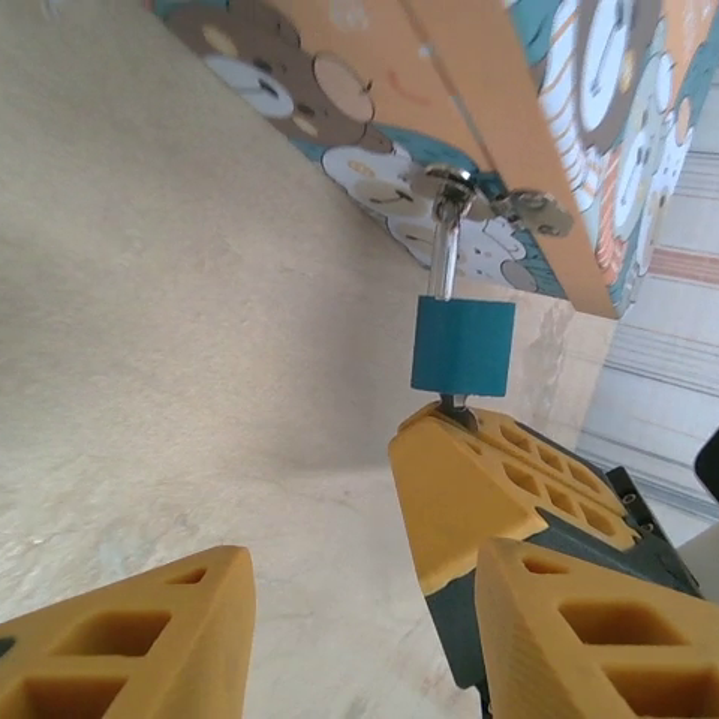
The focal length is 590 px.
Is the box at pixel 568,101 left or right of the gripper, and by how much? 3.2 cm to the right.
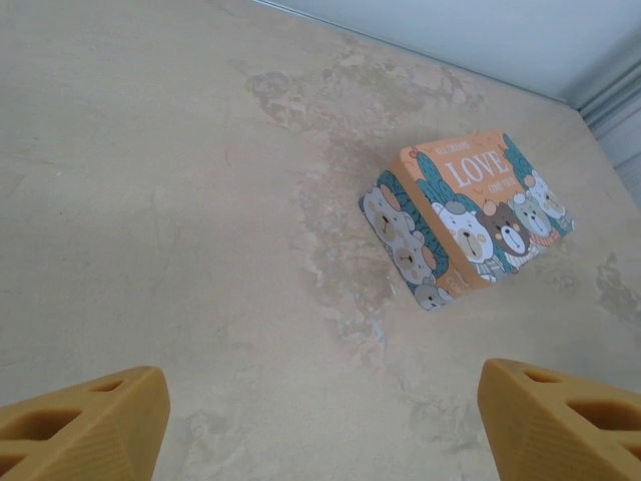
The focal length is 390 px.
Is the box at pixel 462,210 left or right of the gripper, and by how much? 11.2 cm to the right.
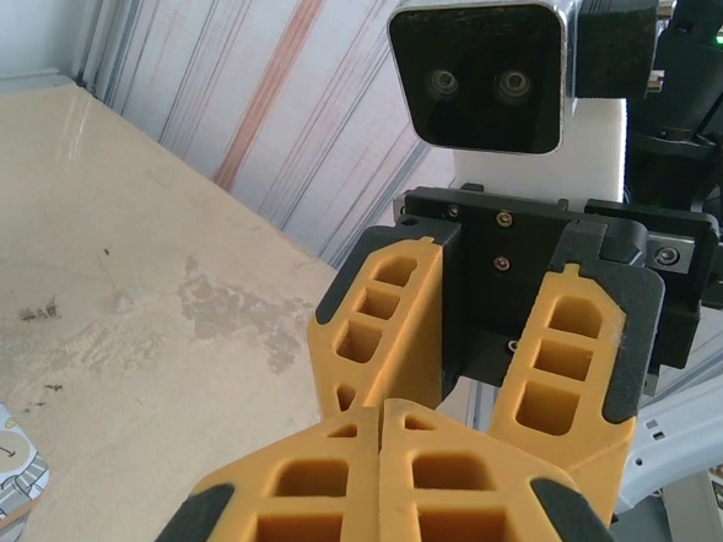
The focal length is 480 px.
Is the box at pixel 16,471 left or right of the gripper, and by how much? 20.0 cm to the left.
